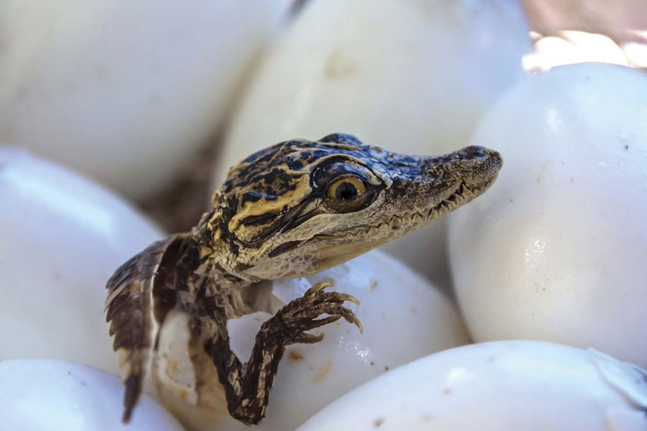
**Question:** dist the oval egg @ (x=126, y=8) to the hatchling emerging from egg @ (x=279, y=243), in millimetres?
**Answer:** approx. 83 mm

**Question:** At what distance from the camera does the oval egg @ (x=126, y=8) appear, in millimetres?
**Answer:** approx. 246 mm

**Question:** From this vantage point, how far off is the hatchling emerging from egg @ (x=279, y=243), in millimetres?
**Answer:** approx. 177 mm

